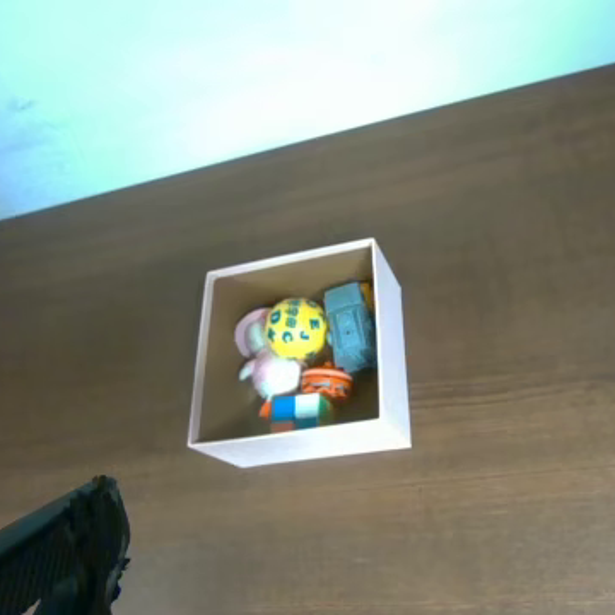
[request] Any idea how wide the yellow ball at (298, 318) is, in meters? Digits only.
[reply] 0.057
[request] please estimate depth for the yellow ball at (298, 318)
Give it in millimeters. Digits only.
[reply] 551
